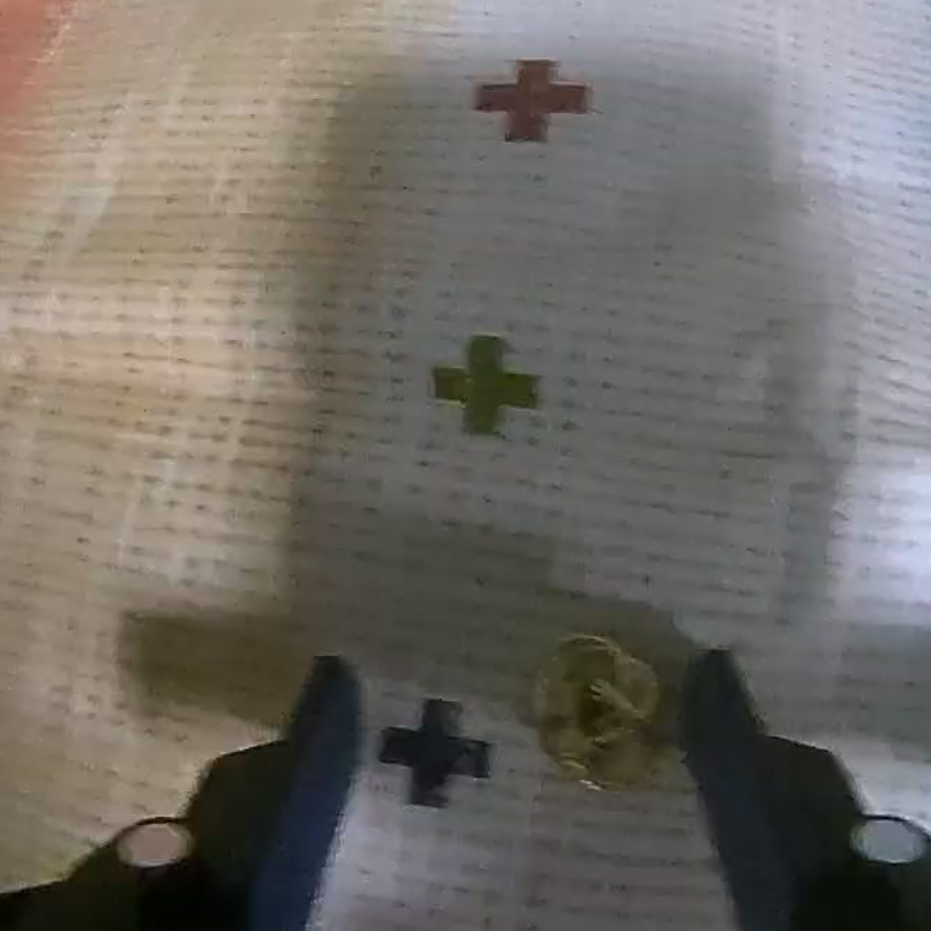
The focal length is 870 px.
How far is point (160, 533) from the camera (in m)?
0.13
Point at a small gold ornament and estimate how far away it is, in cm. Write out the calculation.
Location: (595, 701)
Edge pixels: (603, 636), (603, 789)
Span in the image = 789 - 636 = 153 px
Physical span ≈ 2.2 cm
Depth = focal length · physical span / span in the image = 870 · 2.2 / 153 = 12.5 cm
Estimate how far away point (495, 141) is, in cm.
14.3
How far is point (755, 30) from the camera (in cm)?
15.0
